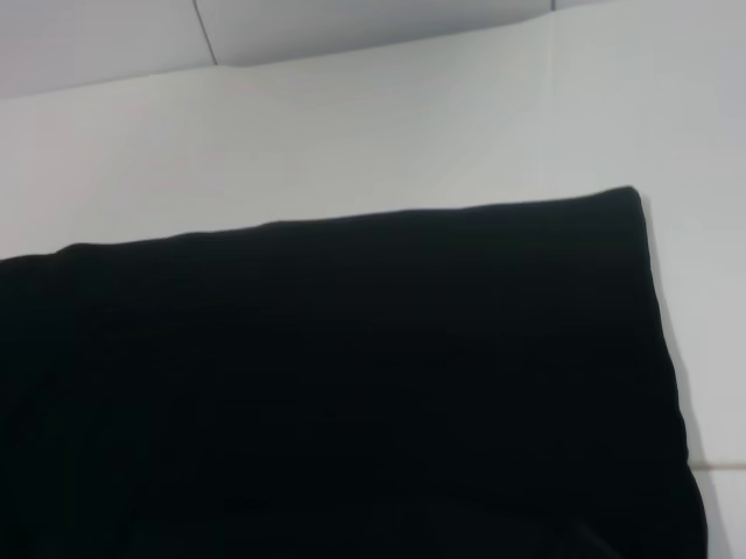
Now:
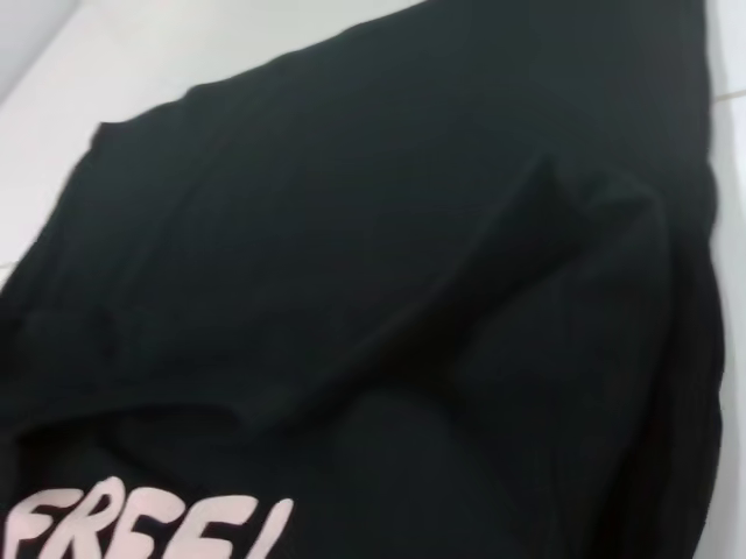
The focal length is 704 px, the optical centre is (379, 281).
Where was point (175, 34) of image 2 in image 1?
[52, 193]
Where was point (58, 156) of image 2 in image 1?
out of view
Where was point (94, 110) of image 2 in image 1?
out of view
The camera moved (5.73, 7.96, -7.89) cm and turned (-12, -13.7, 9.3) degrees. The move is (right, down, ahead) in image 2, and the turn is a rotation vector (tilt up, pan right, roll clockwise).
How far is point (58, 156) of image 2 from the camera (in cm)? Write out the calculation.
Match in image 1: out of view, so can't triangulate
Depth ~ 70.8 cm
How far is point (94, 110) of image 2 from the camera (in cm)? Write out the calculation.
Match in image 1: out of view, so can't triangulate
Depth ~ 74.0 cm
